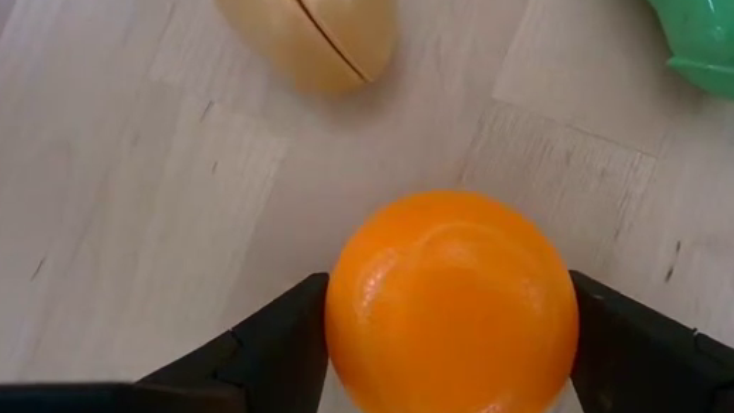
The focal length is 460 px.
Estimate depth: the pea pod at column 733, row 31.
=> The pea pod at column 733, row 31 sits 3.6 inches from the camera.
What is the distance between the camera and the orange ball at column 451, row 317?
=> From where the picture was taken, the orange ball at column 451, row 317 is about 3.2 inches away.
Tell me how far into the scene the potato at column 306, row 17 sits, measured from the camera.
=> Along the camera's viewing axis, the potato at column 306, row 17 is 3.5 inches out.
